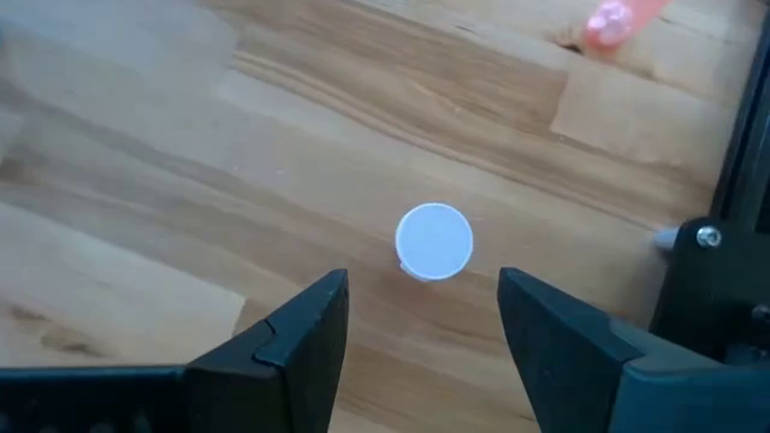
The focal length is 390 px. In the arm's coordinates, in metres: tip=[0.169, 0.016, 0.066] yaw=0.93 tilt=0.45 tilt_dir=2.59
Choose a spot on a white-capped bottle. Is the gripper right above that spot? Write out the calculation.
White-capped bottle: at (434, 242)
Spot straight below the gripper: (427, 279)
Gap right in the picture: about 0.003 m
Gap up in the picture: about 0.012 m
Picture right, in the arm's axes = (cos(yaw), sin(yaw)) = (cos(0.93), sin(0.93)) = (0.598, 0.802)
Picture up, in the arm's axes = (-sin(yaw), cos(yaw)) = (-0.802, 0.598)
Move = gap right * picture right + gap up * picture up = 0.003 * (0.598, 0.802) + 0.012 * (-0.802, 0.598) = (-0.008, 0.010) m
Target = tip + move = (0.169, 0.016) + (-0.008, 0.010) = (0.161, 0.026) m
Distance to move = sqrt((-0.008)^2 + 0.010^2) = 0.013 m
Lined up (within 0.02 m)? 0.013 < 0.02, so yes
